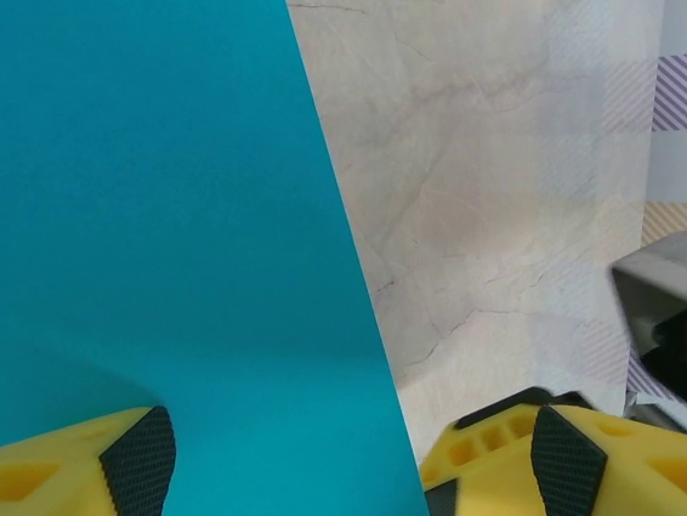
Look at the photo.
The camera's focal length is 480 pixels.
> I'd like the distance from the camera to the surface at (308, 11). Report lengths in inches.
Somewhere near 6.3 in.
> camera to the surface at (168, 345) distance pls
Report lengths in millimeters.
The surface at (168, 345) sits about 94 mm away.
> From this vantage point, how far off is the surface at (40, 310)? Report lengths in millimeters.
The camera is 85 mm from the surface at (40, 310).
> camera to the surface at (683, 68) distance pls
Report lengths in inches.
Estimated at 21.1 in.
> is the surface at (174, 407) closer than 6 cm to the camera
Nope.
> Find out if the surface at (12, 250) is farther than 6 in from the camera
Nope.
